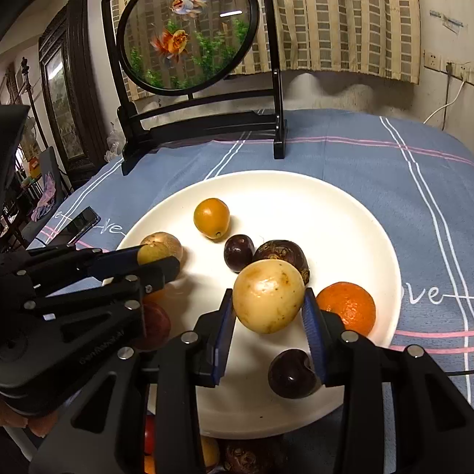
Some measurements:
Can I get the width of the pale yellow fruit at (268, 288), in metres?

Roughly 0.033 m

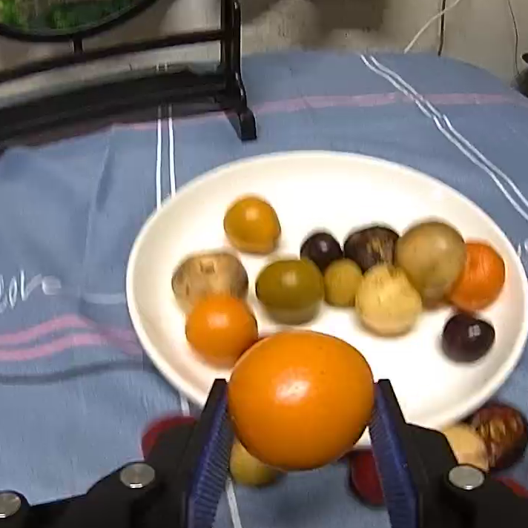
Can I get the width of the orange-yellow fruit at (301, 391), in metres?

Roughly 0.034 m

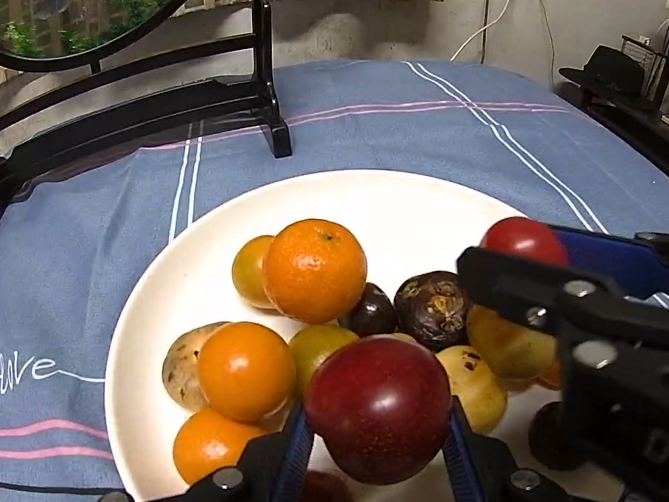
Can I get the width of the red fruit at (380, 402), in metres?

Roughly 0.037 m

